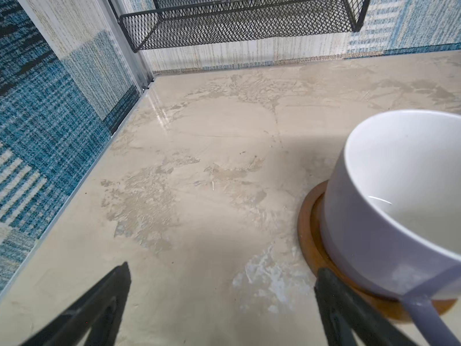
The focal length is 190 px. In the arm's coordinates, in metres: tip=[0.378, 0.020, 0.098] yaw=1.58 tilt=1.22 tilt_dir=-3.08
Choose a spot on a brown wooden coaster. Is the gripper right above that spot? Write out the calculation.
Brown wooden coaster: at (316, 256)
Going straight down, the gripper lands at: (236, 309)
Gap right in the picture ≈ 0.067 m
Gap up in the picture ≈ 0.028 m
Picture right, in the arm's axes = (cos(yaw), sin(yaw)) = (cos(1.58), sin(1.58)) = (-0.009, 1.000)
Picture up, in the arm's axes = (-sin(yaw), cos(yaw)) = (-1.000, -0.009)
Move = gap right × picture right + gap up × picture up = 0.067 × (-0.009, 1.000) + 0.028 × (-1.000, -0.009) = (-0.029, 0.067) m
Goal = tip + move = (0.378, 0.020) + (-0.029, 0.067) = (0.349, 0.087) m
Distance to move = √((-0.029)² + 0.067²) = 0.073 m
Lined up (within 0.02 m)? 0.073 ≥ 0.02, so no
